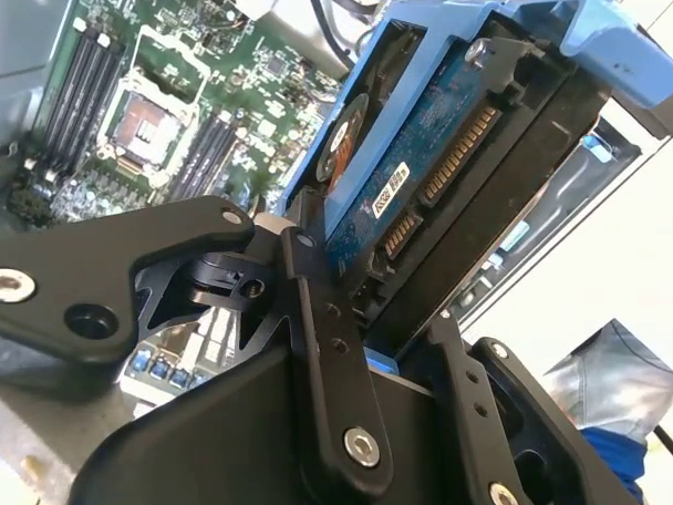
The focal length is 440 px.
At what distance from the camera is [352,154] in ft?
0.496

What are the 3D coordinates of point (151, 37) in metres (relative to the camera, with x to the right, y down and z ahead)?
(-0.167, -0.194, 0.389)

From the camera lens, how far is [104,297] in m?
0.071

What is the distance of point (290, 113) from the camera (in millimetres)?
424

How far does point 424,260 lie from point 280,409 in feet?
0.169

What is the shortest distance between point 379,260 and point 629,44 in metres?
0.067

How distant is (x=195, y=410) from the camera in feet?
0.219

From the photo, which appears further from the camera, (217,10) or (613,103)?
(217,10)

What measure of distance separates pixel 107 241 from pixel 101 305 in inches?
0.66

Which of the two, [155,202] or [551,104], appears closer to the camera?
[551,104]

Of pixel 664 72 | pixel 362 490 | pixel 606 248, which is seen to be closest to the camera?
pixel 362 490

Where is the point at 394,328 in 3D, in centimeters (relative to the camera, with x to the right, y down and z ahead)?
(1.5, 2.0, 11.5)

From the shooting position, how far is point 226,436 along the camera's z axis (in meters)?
0.066

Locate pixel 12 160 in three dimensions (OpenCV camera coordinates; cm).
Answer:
(-32.0, -9.1, 42.6)

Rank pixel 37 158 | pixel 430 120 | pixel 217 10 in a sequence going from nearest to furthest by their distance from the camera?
pixel 430 120 → pixel 217 10 → pixel 37 158

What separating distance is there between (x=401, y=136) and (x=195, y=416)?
0.294ft

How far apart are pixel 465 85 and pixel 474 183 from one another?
24mm

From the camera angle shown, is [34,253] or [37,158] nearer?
[34,253]

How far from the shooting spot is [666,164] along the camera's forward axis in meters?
0.472

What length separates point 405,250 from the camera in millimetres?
109

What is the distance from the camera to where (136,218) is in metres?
0.091

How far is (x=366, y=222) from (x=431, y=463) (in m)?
0.063

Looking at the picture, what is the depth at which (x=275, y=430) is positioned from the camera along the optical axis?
0.070m
